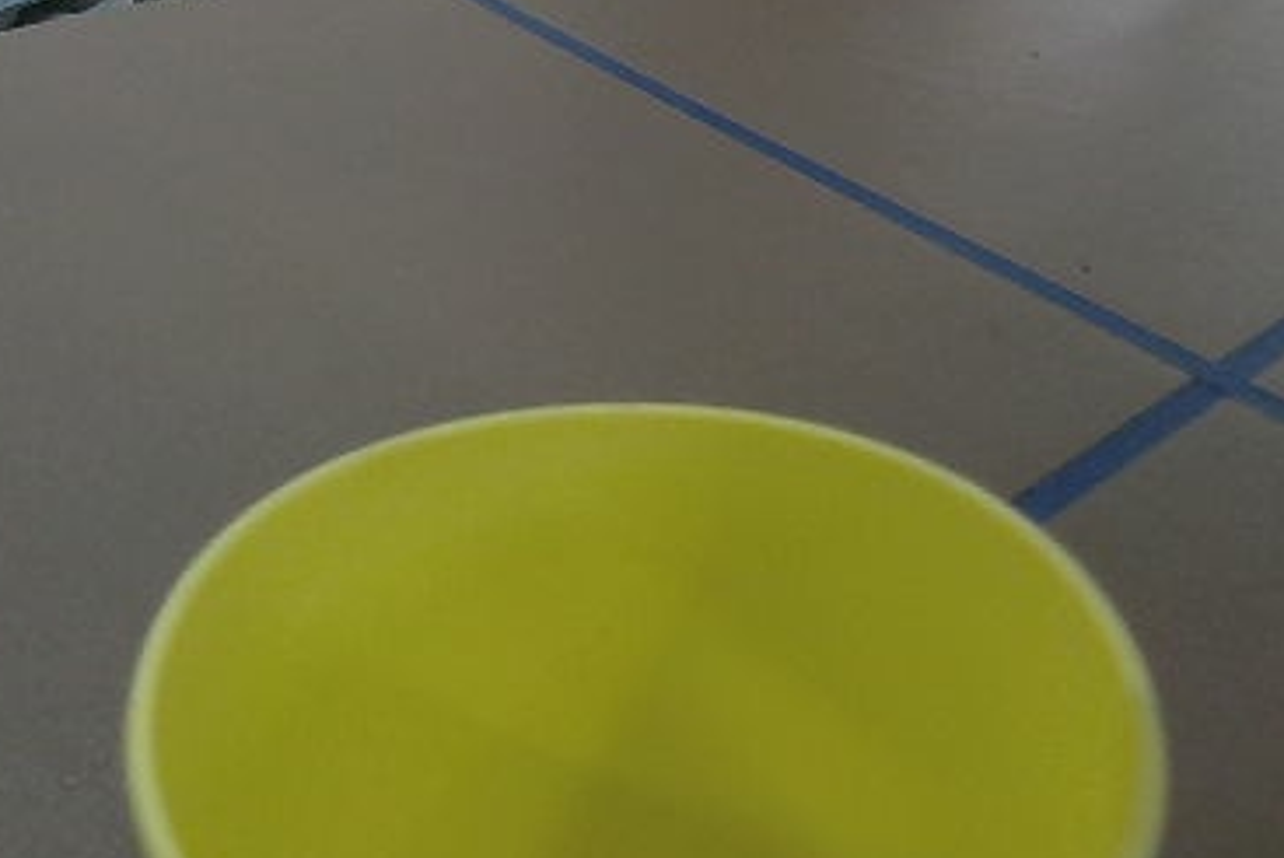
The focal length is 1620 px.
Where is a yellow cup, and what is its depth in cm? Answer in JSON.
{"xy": [582, 723], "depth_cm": 15.6}
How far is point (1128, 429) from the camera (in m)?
0.442
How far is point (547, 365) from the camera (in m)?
0.449
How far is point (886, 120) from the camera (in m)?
0.598
